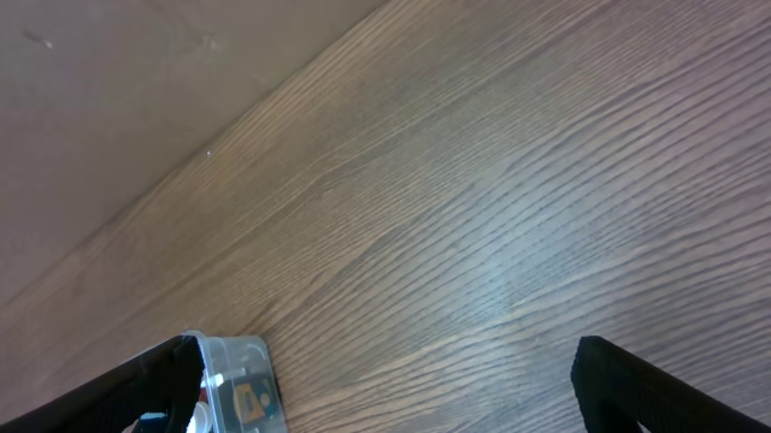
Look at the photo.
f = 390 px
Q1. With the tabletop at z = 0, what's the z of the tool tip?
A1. 0.288 m

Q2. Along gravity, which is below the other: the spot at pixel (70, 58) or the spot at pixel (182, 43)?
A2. the spot at pixel (182, 43)

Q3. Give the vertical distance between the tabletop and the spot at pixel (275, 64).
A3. 0.027 m

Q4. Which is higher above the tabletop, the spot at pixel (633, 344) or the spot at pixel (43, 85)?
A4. the spot at pixel (43, 85)

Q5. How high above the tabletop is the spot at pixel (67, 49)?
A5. 0.192 m

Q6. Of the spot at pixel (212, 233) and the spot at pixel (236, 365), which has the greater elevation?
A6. the spot at pixel (236, 365)

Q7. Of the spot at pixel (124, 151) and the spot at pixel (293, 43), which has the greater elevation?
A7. the spot at pixel (124, 151)

